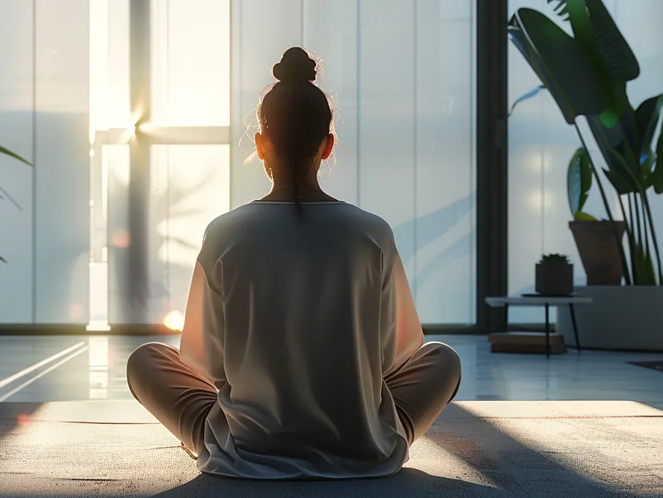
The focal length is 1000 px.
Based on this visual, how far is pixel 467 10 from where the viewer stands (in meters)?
5.35

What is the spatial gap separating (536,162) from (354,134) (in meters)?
0.99

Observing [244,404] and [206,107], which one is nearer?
[244,404]

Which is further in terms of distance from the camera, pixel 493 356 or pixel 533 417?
pixel 493 356

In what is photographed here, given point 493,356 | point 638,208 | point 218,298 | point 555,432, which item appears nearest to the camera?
point 218,298

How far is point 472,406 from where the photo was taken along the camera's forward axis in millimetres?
2501

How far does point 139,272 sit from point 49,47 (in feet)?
4.16

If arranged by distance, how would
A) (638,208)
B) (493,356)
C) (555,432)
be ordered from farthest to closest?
1. (638,208)
2. (493,356)
3. (555,432)

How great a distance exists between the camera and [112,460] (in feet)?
5.55

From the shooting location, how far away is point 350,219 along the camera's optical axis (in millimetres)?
1400

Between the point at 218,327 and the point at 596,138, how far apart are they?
11.6 feet

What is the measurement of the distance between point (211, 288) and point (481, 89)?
4.12m

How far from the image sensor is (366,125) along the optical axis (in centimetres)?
529

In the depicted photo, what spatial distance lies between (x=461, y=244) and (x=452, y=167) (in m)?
0.42

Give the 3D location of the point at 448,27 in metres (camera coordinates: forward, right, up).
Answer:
(5.32, 0.62, 1.17)

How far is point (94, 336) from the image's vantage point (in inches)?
202

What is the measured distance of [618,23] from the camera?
17.6 ft

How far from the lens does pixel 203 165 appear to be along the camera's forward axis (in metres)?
5.25

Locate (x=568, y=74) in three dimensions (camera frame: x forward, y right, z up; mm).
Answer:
(4323, 1014, 746)

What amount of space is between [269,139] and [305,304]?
0.24m

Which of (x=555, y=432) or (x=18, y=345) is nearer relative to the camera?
(x=555, y=432)

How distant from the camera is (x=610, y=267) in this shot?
4636 millimetres

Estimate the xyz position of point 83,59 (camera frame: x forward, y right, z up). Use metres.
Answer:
(5.20, -1.30, 1.00)
